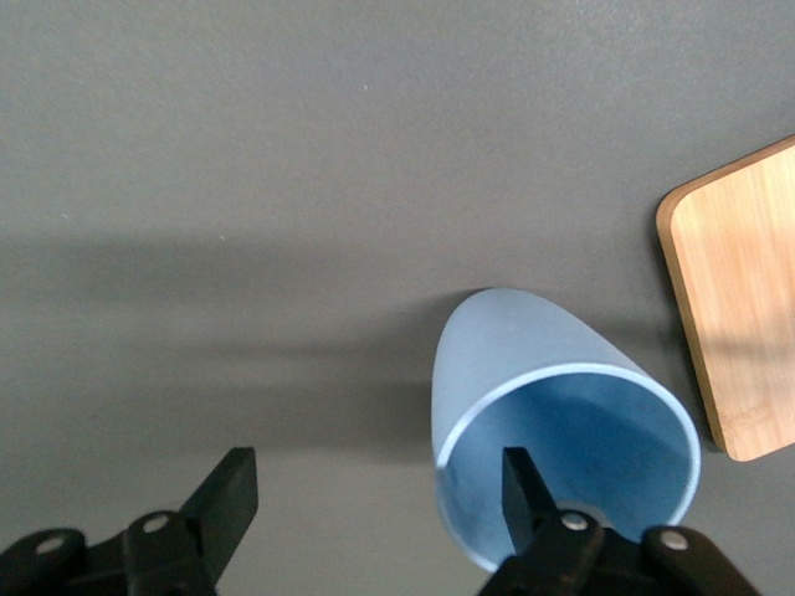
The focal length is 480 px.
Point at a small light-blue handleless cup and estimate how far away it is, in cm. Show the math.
Pixel: (526, 378)
Opposite edges: (432, 442), (669, 393)
Span in pixels = √((669 - 432)² + (442 - 393)²) = 242 px
Actual span ≈ 7.0 cm
Depth = focal length · actual span / span in pixels = 480 · 7.0 / 242 = 13.9 cm
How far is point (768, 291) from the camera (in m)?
0.225
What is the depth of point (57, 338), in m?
0.220
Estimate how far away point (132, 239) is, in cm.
20.8
